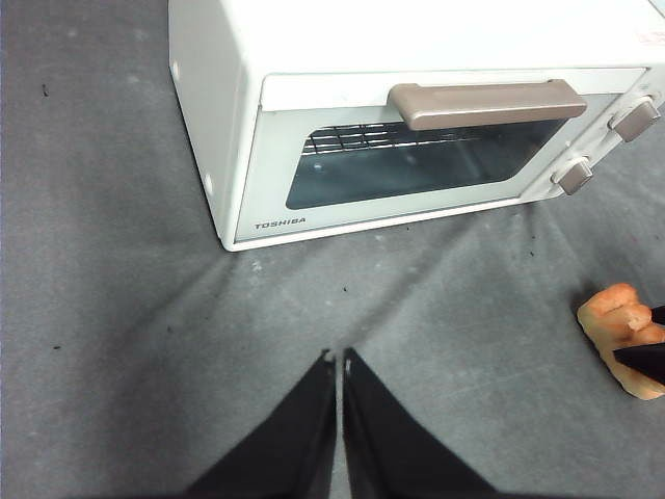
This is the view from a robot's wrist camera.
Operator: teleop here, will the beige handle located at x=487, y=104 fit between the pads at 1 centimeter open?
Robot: No
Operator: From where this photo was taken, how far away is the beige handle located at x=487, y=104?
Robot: Roughly 27.6 centimeters
